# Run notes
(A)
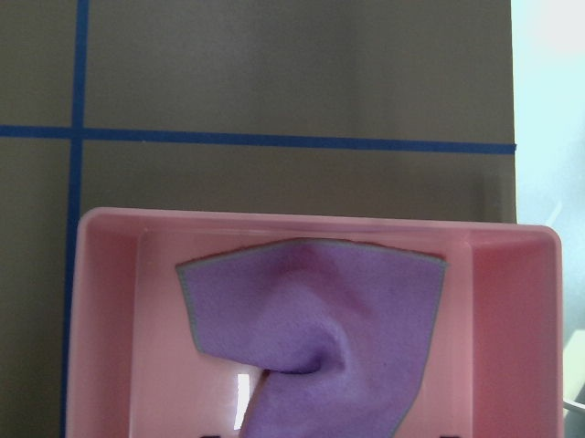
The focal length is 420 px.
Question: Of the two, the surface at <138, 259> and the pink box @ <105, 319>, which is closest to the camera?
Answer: The pink box @ <105, 319> sits closer.

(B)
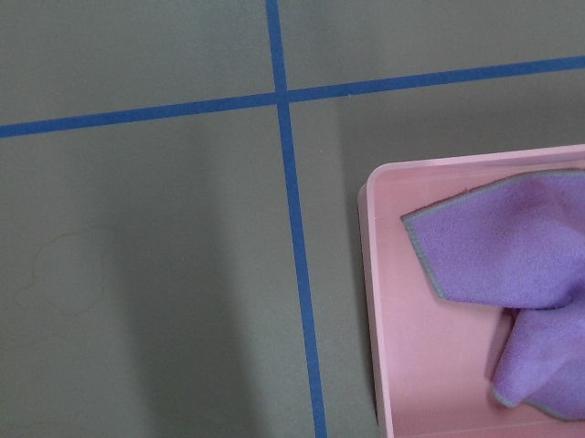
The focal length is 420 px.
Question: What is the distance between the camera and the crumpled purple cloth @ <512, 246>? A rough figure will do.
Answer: Around 13 in.

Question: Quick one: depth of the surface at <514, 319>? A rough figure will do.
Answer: 14 in, roughly.

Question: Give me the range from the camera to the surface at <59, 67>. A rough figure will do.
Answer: About 14 in.

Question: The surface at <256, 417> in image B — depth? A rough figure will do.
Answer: Roughly 15 in from the viewpoint.

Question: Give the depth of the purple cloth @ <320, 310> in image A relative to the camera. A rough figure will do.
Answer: 13 in, roughly.

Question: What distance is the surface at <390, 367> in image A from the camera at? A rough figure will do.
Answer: Maybe 14 in.

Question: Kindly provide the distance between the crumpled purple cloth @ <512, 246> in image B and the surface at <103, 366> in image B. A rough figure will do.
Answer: It's about 14 in.

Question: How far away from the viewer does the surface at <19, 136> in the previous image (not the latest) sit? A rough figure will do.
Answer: Its depth is about 14 in.

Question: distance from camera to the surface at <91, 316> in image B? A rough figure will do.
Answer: Close to 14 in.

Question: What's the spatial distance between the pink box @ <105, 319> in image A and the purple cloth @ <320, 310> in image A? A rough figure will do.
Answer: My estimate is 6 in.

